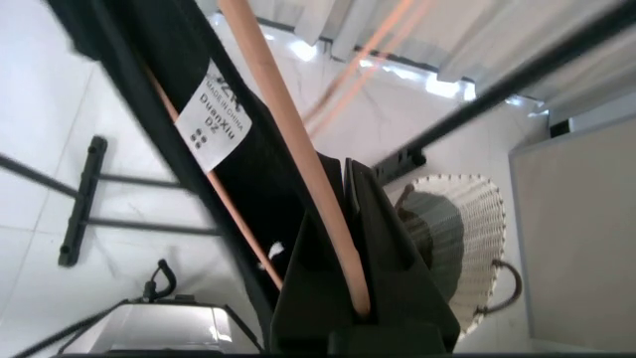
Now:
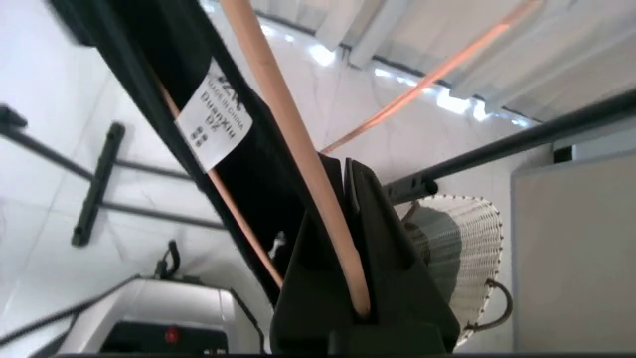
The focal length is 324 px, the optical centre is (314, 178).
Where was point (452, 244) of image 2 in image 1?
[454, 228]
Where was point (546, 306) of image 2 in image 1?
[558, 285]
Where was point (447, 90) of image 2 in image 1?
[434, 75]
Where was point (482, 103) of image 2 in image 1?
[472, 85]
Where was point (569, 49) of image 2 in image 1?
[554, 18]
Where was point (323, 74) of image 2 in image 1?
[306, 69]
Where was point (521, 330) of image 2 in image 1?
[535, 313]
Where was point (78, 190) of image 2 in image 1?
[62, 208]
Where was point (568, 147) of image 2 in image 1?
[565, 121]
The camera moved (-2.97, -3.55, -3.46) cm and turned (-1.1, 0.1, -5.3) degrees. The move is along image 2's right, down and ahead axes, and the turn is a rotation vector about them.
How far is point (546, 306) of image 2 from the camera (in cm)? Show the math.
In image 1: (558, 285)
Lens distortion: small
Without the rotation = (558, 285) rotated by (1.1, -0.1, 5.3) degrees = (545, 300)
Parallax in y = 300 - 306 = -6 px, too small to triangulate
Depth: about 121.9 cm
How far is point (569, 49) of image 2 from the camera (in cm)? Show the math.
In image 1: (554, 18)
Lens distortion: too large to triangulate
Depth: about 110.6 cm
